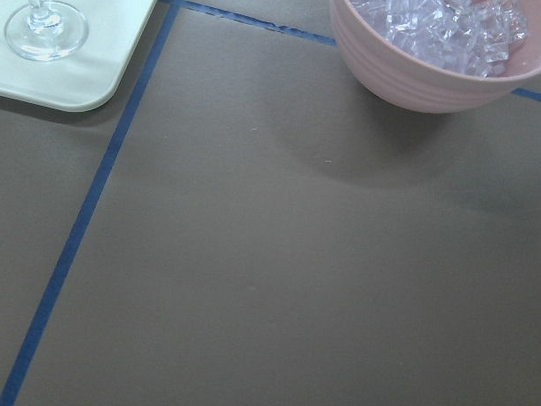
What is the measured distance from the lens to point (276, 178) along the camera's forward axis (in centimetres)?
34.8

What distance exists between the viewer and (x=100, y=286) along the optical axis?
0.294m

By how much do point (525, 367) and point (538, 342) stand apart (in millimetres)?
24

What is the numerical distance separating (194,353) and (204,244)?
0.257 feet

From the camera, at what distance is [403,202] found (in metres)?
0.355

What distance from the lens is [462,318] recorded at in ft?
1.049

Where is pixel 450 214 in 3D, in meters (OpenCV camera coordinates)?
(0.155, 0.010, 0.356)

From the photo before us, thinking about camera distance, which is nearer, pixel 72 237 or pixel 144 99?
pixel 72 237

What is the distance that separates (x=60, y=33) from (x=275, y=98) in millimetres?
204

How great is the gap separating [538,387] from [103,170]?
1.221 ft

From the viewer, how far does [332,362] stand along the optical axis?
294 millimetres

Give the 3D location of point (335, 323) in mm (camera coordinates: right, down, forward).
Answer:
(48, 89, 306)

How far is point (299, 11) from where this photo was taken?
0.429m

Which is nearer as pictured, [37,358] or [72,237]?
[37,358]

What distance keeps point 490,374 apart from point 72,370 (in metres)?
0.296

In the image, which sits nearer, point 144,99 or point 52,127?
point 52,127

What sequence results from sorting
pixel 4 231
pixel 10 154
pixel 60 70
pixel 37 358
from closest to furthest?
1. pixel 37 358
2. pixel 4 231
3. pixel 10 154
4. pixel 60 70

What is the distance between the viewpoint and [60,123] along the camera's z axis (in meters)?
0.341

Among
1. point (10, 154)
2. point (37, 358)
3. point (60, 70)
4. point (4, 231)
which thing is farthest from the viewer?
point (60, 70)

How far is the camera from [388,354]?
11.88 inches

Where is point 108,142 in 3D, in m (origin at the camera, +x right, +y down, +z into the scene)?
(-0.133, -0.050, 0.340)

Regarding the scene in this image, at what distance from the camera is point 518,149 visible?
395 mm

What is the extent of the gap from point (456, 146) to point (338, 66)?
0.446 feet
